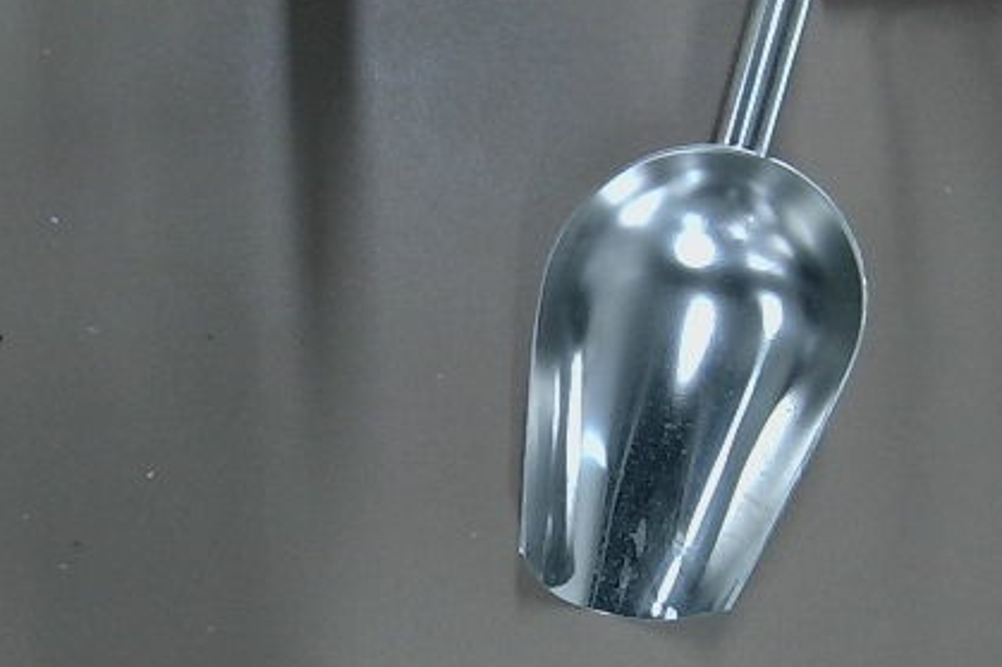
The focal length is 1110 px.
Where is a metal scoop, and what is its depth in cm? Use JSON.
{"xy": [697, 386], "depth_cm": 34.5}
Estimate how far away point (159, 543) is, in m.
0.369
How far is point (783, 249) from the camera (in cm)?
34.4
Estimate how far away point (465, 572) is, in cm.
36.9
